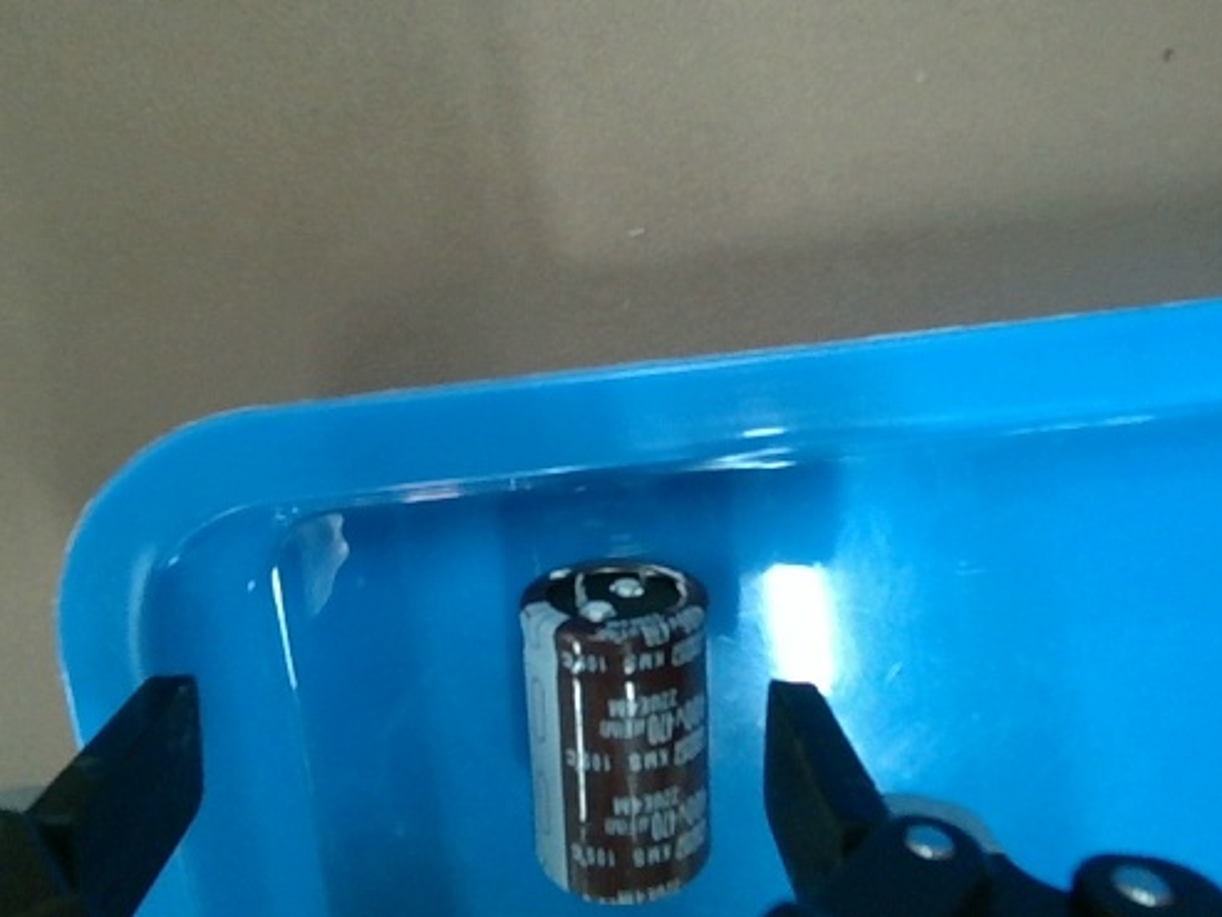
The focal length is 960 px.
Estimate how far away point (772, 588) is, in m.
0.169
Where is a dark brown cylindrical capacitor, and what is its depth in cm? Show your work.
Pixel: (615, 630)
Edge pixels: (612, 561), (620, 903)
Size in pixels = sqrt((620 - 612)^2 + (903 - 561)^2) = 342 px
Actual size ≈ 5.3 cm
Distance from the camera = focal length * actual size / size in pixels = 960 * 5.3 / 342 = 14.9 cm
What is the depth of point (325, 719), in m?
0.176
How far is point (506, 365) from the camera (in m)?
0.166
